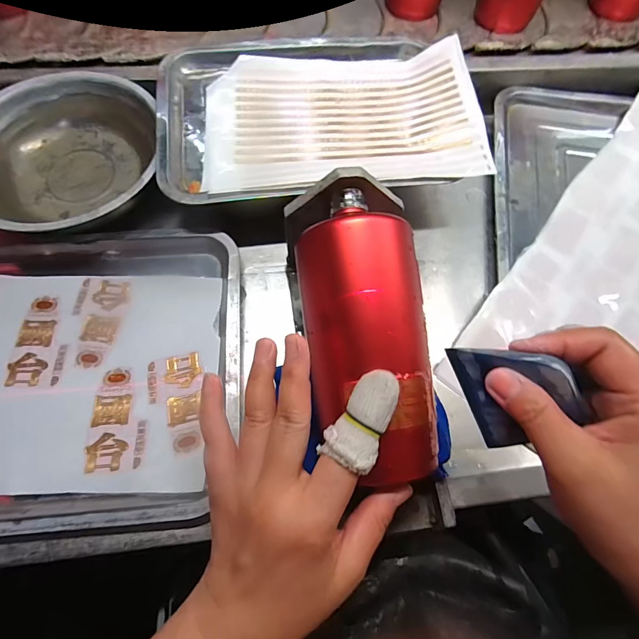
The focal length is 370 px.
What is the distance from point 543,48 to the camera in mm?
488

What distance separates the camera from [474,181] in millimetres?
441

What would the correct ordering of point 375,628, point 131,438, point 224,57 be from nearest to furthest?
point 375,628 → point 131,438 → point 224,57

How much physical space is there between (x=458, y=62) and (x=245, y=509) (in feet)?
1.54

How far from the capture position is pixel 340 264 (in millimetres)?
252

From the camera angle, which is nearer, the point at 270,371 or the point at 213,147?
the point at 270,371

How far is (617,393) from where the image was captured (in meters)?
0.19

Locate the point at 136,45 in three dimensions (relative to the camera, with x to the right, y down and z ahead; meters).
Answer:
(-0.227, -0.340, 0.460)

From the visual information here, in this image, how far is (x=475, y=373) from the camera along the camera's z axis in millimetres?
225

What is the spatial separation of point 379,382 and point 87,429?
0.26 m

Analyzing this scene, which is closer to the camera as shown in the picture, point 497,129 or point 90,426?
point 90,426

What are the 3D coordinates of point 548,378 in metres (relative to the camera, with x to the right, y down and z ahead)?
(0.124, 0.032, 0.201)

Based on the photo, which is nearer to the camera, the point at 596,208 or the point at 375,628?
the point at 375,628

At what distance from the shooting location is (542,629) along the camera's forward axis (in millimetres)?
309

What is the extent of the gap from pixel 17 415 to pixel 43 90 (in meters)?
0.34

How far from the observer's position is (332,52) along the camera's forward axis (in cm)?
43.2

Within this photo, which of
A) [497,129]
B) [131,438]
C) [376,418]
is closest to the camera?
[376,418]

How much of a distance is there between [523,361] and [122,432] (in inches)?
12.21

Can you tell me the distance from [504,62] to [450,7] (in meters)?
0.14

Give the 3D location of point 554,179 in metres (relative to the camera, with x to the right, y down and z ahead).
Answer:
(0.281, -0.167, 0.443)

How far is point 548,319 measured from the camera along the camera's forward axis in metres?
0.37

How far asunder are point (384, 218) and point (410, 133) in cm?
17.8

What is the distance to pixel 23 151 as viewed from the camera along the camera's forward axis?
1.330 feet
